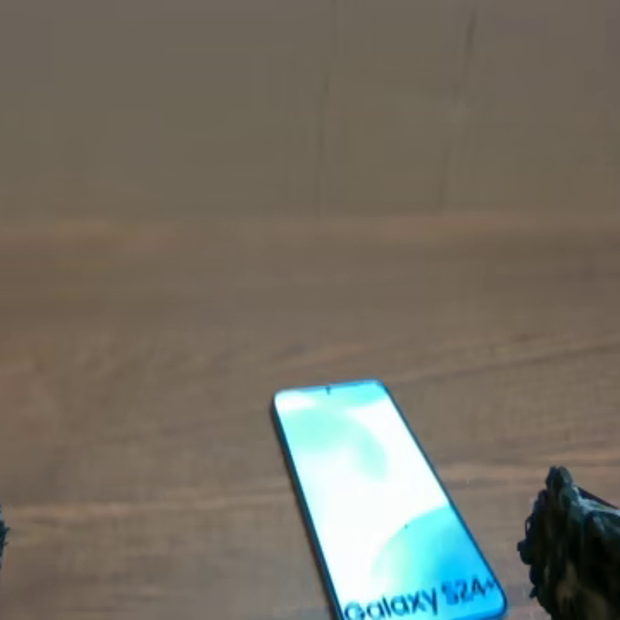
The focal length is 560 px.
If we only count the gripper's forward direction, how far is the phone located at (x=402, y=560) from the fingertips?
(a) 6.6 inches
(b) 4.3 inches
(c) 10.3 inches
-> (b) 4.3 inches
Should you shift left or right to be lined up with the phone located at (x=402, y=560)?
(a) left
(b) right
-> (b) right
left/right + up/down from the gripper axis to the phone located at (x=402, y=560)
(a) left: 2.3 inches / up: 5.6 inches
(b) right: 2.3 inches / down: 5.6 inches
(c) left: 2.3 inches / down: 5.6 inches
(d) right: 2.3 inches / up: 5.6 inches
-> (b) right: 2.3 inches / down: 5.6 inches
